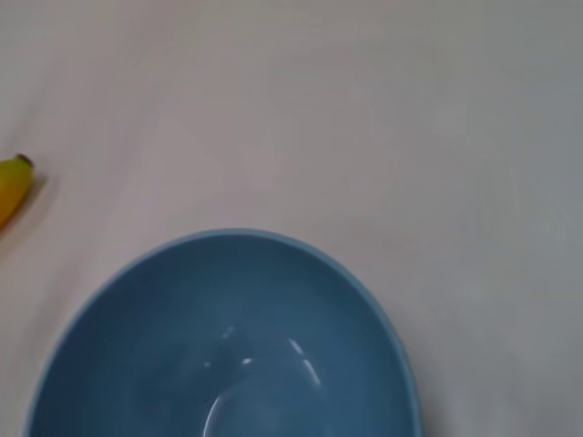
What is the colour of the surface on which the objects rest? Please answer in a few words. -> Pale greyish white
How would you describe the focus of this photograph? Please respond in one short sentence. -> The image is somewhat soft and blurry.
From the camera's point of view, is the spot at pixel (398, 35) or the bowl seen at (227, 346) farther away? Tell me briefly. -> The spot at pixel (398, 35) is the more distant one.
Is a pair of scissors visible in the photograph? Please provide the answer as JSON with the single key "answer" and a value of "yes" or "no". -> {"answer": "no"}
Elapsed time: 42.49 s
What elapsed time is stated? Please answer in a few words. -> 42.49 s
